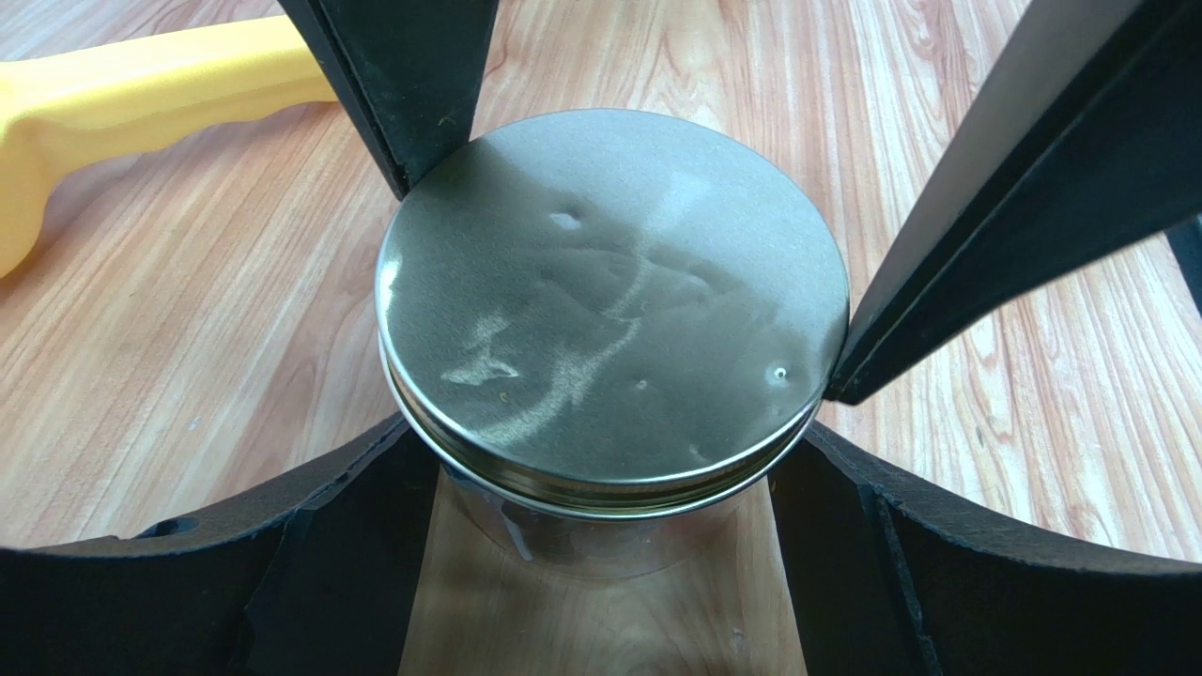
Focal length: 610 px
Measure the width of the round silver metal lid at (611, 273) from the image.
7.6cm
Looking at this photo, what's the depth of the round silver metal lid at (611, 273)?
10.3cm
